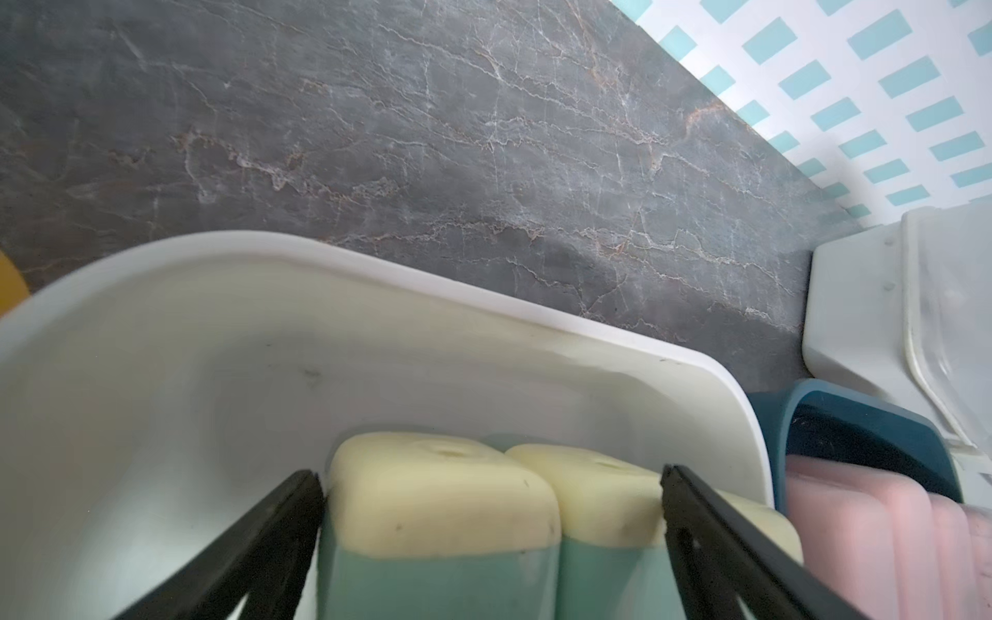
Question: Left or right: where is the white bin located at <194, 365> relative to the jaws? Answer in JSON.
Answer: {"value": "left"}

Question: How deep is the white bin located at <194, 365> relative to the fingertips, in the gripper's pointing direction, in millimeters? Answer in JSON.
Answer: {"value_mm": 32}

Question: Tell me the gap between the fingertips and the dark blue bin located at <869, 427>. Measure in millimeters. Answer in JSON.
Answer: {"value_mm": 327}

